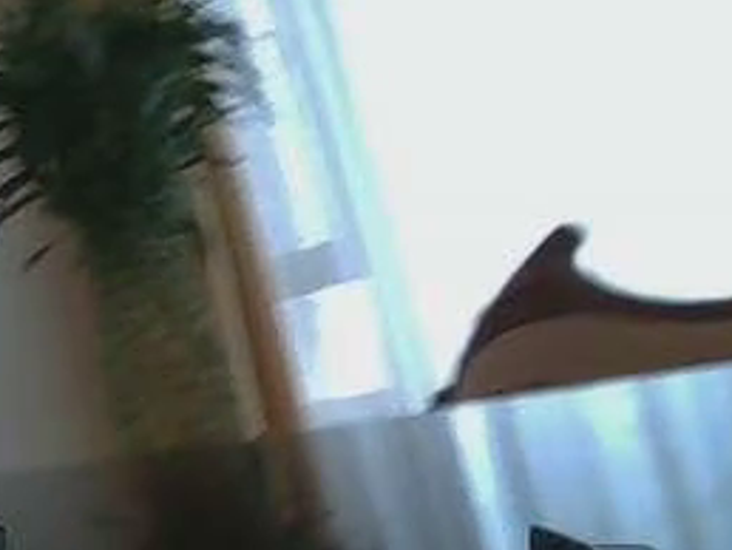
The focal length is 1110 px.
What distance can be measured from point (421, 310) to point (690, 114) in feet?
2.631

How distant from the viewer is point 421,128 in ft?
9.089

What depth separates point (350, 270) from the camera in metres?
2.945

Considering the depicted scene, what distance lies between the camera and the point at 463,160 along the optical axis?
2.718 m

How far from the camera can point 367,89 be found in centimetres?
283.7

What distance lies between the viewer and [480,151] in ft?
8.834

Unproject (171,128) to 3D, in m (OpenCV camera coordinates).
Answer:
(-0.423, -0.317, 2.384)

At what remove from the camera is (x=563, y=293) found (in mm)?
2000

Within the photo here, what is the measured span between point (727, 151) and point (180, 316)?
1200 mm

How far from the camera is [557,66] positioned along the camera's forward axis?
8.395 ft

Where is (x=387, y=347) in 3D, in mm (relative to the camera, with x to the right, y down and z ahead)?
(49, 189, 2916)

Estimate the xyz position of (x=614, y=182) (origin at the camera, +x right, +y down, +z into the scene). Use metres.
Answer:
(0.535, -0.201, 2.528)

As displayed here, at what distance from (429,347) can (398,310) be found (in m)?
0.125

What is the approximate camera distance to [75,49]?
215.0 centimetres

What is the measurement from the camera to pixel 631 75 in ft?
8.124
